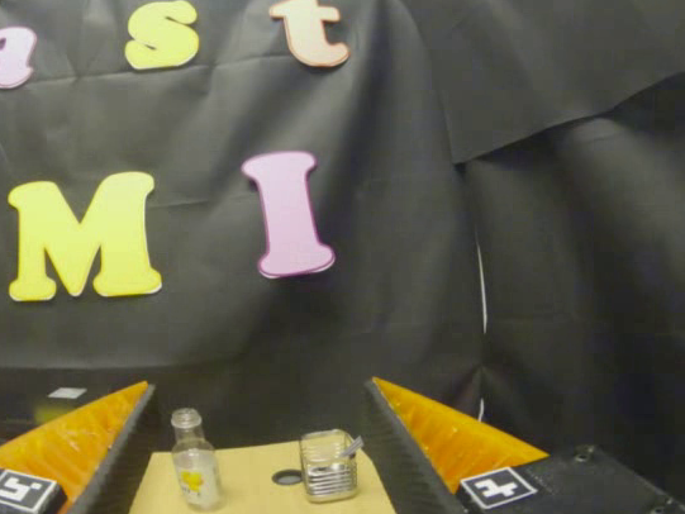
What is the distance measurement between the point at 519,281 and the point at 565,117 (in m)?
0.39

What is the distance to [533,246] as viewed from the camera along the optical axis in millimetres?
787

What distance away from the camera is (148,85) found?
80.6cm

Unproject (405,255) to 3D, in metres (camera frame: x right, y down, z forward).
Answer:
(0.148, -0.003, 0.941)

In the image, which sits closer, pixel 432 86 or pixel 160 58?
pixel 160 58

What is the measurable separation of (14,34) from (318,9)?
0.86 meters

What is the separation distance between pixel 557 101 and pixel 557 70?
0.07 m

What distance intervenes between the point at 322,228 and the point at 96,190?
20.08 inches

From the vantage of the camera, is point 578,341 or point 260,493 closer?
point 260,493

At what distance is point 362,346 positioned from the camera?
900mm

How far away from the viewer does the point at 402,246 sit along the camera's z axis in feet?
3.09

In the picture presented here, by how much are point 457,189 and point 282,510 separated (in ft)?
2.80

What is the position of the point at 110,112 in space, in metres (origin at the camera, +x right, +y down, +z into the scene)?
(-0.521, -0.381, 0.776)

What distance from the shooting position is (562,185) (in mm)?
701

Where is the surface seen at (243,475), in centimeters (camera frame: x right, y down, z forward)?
(-14.6, 43.3, 60.1)

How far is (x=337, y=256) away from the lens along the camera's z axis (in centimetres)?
90.2

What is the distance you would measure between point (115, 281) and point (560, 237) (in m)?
0.91

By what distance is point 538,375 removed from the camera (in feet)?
2.54

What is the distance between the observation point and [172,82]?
2.706 feet

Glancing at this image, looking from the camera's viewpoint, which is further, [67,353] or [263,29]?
[263,29]

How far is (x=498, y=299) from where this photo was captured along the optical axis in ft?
2.93
